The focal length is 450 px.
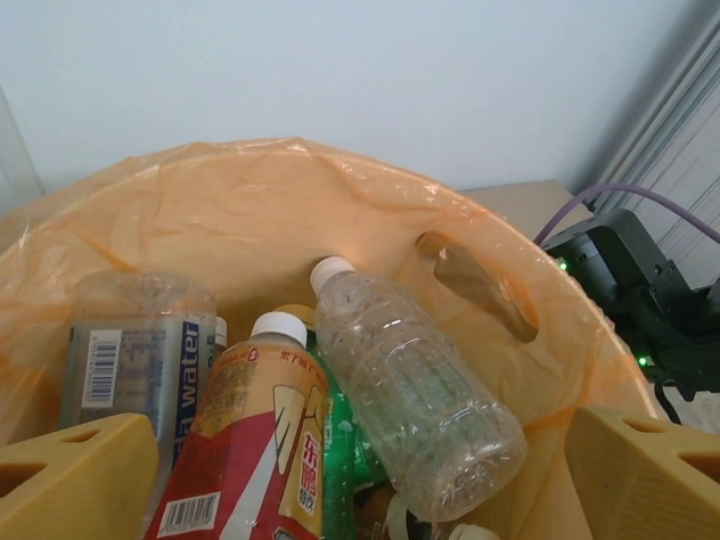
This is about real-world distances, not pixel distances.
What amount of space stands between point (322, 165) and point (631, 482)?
0.211 meters

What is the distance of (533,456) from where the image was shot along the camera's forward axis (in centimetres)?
23.4

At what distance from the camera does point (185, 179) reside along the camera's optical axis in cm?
21.8

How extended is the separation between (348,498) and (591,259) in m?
0.223

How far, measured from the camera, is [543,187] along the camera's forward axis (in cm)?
85.5

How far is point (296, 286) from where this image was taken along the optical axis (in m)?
0.314

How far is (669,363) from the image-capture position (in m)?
0.285

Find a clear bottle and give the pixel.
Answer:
[416, 395]

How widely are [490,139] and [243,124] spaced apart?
40.7 cm

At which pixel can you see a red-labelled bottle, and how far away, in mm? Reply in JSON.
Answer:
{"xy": [250, 451], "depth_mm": 165}

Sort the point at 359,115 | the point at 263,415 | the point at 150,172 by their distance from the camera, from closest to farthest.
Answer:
the point at 263,415 → the point at 150,172 → the point at 359,115

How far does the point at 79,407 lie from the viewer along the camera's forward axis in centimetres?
18.1

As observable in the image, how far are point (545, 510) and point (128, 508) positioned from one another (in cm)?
20.1

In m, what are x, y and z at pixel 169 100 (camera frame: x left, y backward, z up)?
(0.220, -0.504, 0.195)

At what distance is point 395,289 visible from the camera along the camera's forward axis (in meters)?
0.247

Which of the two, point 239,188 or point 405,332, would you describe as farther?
point 239,188

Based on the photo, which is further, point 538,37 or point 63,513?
point 538,37

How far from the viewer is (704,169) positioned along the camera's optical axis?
707mm

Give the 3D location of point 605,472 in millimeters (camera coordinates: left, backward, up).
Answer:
(-45, -81, -37)
